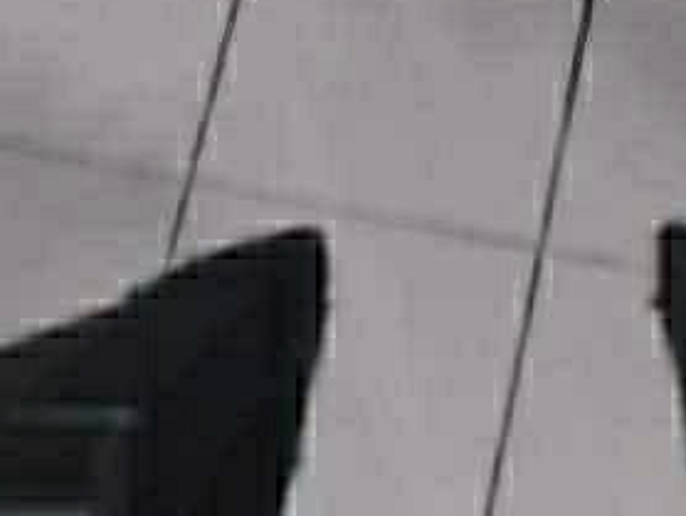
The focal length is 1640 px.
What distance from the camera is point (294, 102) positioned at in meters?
1.283

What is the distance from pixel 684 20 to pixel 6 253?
55.4 centimetres

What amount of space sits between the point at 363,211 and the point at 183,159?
14.4 centimetres

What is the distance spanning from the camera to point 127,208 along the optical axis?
127.1 centimetres

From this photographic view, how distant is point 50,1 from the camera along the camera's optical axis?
51.75 inches

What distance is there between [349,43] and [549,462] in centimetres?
36.1

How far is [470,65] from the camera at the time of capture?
4.203 ft

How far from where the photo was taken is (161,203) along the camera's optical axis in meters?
1.270

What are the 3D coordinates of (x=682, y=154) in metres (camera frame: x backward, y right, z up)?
(-1.258, 0.263, 0.081)

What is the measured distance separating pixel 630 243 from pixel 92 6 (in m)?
0.460

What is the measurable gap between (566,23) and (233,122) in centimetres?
27.2

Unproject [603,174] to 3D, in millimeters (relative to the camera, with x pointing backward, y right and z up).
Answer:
(-1258, 201, 65)

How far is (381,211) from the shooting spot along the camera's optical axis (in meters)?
1.259

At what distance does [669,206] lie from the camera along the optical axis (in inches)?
49.48

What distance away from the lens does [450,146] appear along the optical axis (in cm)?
126.7

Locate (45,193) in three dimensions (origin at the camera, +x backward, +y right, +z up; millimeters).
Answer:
(-1278, -225, 49)

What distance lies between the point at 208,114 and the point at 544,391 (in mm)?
335

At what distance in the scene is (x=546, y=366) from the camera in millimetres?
1229
